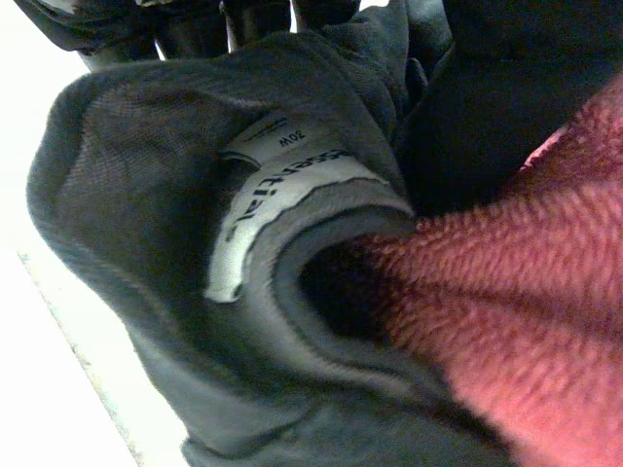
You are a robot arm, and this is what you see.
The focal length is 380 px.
estimated depth of the surface at (16, 305):
55.7 centimeters
the surface at (18, 24) or the surface at (54, 359) in front:
the surface at (54, 359)
range the surface at (119, 410) to the surface at (54, 359):
12.3 centimeters
the surface at (91, 416) depth:
51.7 centimeters
estimated depth of the surface at (119, 410):
52.4 centimeters
